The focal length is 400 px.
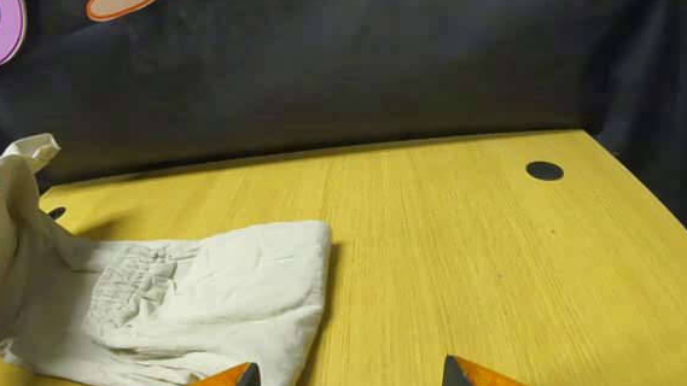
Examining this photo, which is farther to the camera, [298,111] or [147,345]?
[298,111]

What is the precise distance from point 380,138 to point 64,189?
725mm

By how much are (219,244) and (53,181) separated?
0.620 metres

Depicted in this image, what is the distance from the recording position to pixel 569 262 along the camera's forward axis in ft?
1.130

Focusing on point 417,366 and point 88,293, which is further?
point 88,293

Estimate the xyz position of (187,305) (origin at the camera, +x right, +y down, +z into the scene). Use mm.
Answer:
(-149, 121, 333)

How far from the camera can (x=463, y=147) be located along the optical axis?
2.028ft

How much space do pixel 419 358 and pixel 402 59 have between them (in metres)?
0.466

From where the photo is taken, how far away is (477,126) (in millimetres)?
621

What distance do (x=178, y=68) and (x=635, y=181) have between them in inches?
28.39

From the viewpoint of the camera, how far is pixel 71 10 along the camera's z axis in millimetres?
435

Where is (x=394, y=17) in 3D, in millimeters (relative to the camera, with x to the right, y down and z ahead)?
(74, -293, 511)

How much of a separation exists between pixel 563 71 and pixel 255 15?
503 millimetres

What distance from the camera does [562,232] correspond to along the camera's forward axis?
0.389 m

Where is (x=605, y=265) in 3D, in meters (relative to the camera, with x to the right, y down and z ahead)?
(0.272, 0.083, 0.327)

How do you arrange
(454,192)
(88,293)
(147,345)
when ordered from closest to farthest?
(147,345)
(88,293)
(454,192)

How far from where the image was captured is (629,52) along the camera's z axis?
20.45 inches

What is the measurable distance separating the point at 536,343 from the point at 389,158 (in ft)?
1.359

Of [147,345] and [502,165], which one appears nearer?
[147,345]

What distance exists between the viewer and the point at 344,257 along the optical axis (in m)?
0.415

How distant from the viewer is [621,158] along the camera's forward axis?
62.7 cm

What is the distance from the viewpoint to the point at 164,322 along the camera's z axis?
298 mm

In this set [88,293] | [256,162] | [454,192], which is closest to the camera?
[88,293]
